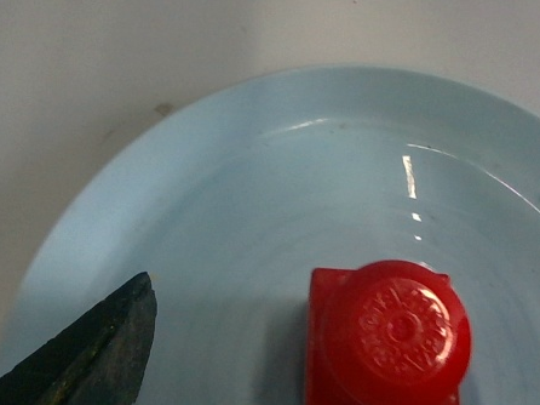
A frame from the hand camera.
Fingertips to the red block, what's the distance? Measure in centimeters. Round it. The red block sits 2 cm from the gripper's fingertips.
gripper pushed 2.2 cm where it points... still short of the pale blue plate? Answer yes or no. yes
Before grasping the pale blue plate, does the gripper need to go left? Answer yes or no. yes
